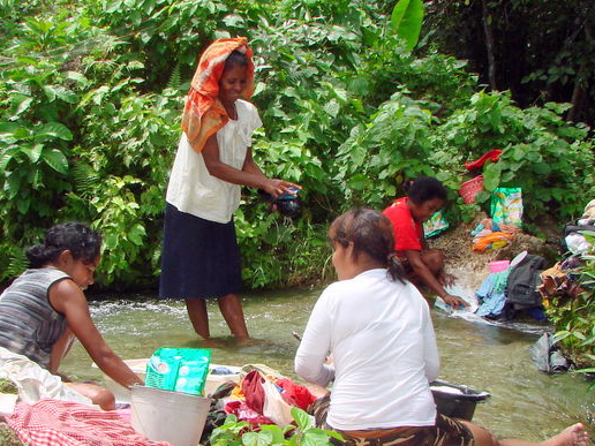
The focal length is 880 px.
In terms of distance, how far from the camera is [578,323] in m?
5.35

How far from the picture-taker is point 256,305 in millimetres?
7700

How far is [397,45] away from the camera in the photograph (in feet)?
34.3

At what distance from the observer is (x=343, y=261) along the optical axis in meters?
3.83

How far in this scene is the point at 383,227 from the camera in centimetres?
382

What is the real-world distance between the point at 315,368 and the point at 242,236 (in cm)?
429

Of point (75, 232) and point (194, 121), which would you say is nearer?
point (75, 232)

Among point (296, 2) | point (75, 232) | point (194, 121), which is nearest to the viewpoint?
point (75, 232)

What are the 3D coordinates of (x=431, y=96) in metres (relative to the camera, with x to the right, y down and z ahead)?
(1.52, -1.43, 10.07)

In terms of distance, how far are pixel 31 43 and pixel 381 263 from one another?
690cm

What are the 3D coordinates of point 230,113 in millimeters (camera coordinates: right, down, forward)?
(-440, -712, 5792)

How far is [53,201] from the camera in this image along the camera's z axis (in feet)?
27.7

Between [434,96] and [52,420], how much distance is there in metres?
7.75

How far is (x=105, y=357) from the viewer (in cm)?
411

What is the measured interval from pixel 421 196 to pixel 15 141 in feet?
12.6

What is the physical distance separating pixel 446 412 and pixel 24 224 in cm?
533

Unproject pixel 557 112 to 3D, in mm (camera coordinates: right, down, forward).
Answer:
(2623, -1113, 8996)

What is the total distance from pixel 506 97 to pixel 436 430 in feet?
18.5

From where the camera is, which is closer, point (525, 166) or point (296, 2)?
point (525, 166)

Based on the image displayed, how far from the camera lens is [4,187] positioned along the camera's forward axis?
814 cm

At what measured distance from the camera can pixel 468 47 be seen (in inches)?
555

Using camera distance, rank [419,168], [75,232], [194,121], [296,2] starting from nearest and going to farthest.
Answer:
[75,232] → [194,121] → [419,168] → [296,2]

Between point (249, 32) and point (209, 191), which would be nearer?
point (209, 191)
